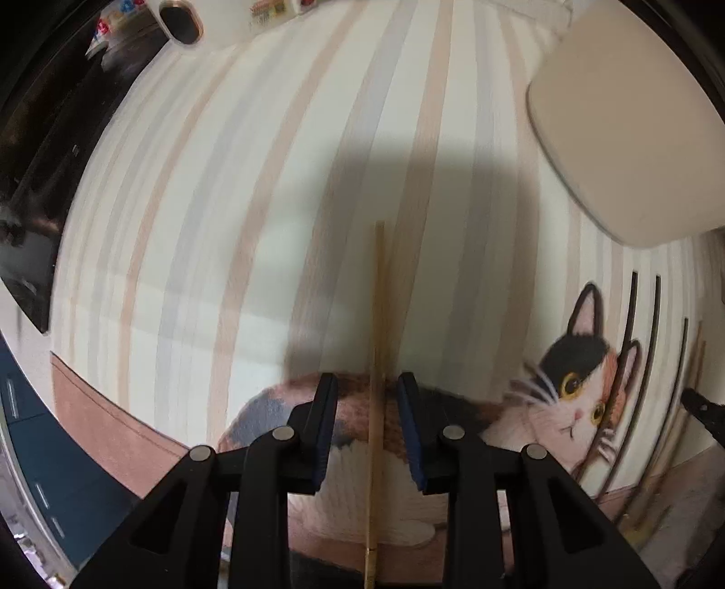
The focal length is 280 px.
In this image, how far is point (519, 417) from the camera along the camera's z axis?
0.429 ft

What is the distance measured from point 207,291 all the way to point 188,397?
0.06m

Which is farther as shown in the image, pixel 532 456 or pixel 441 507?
pixel 441 507

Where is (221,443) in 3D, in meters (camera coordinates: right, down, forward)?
(-0.084, 0.079, 0.132)

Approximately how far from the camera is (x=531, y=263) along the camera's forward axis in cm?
13.5

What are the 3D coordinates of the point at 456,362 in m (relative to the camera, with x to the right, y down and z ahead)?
(0.046, 0.028, 0.133)

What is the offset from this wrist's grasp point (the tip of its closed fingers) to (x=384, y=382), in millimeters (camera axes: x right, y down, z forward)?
(9, 2, 1)

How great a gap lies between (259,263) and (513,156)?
0.16 metres

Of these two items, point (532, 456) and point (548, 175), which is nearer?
point (532, 456)

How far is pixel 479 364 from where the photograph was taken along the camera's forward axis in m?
0.13

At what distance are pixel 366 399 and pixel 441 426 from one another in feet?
0.18

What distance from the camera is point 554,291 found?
0.13 m

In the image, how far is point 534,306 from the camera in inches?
5.27

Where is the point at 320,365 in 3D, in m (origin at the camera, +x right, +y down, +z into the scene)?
(-0.022, 0.028, 0.134)

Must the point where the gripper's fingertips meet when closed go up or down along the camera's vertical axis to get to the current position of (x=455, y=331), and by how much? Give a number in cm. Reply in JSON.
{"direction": "up", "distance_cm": 2.3}

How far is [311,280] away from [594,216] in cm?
19.2

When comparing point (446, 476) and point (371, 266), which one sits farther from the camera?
point (371, 266)

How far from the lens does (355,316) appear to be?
0.13 m

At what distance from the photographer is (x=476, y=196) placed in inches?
5.36

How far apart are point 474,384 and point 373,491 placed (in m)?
0.08

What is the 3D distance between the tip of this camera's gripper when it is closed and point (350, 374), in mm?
8

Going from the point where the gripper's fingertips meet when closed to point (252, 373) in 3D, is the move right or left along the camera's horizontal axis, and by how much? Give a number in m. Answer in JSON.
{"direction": "left", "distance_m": 0.059}

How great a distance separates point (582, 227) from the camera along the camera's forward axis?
0.14m

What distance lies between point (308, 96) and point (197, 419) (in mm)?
213

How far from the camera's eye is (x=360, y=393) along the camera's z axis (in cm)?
13.1
